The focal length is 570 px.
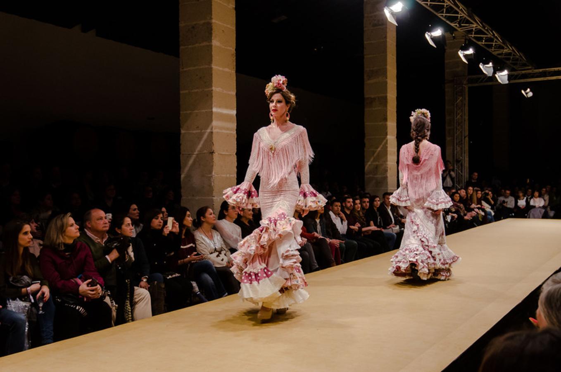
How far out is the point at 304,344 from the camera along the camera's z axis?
2885mm

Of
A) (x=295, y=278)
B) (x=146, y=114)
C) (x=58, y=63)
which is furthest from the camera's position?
(x=146, y=114)

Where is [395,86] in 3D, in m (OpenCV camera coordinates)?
(1.99, -1.73, 9.82)

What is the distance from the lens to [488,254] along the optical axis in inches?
233

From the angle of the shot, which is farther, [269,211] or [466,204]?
[466,204]

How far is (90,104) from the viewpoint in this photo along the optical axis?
25.7 ft

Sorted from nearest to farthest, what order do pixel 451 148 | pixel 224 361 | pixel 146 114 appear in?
pixel 224 361, pixel 146 114, pixel 451 148

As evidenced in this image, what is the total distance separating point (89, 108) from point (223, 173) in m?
2.85

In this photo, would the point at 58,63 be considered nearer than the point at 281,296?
No

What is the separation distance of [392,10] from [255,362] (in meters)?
6.79

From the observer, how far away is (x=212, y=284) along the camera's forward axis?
4344mm

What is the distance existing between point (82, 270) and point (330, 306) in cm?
160

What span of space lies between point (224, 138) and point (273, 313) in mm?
2917

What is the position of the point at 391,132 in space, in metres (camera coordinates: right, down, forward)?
(1.91, -0.91, 9.74)

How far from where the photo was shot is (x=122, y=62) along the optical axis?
26.8 ft

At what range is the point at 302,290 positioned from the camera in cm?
349

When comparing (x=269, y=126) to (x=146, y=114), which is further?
(x=146, y=114)

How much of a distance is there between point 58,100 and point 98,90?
0.69m

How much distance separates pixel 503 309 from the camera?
3488 mm

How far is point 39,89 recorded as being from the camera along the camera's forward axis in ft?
23.2

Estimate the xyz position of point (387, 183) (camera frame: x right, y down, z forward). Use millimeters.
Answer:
(1825, -46, 9664)

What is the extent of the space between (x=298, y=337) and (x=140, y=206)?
3797 millimetres

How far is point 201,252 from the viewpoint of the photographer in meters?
4.66
